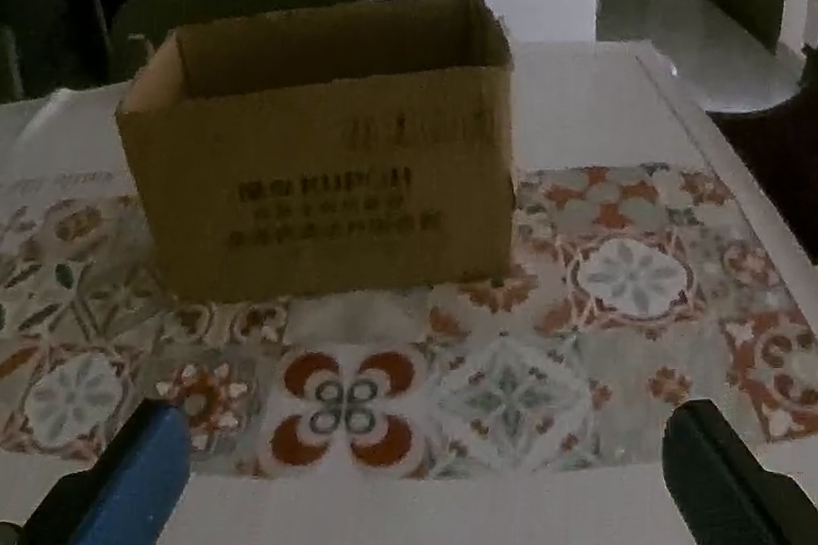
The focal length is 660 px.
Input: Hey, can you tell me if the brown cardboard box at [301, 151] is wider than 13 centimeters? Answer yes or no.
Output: Yes.
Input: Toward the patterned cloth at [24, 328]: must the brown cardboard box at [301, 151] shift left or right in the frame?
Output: Left.
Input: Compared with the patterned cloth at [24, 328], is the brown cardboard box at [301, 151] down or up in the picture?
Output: Up.
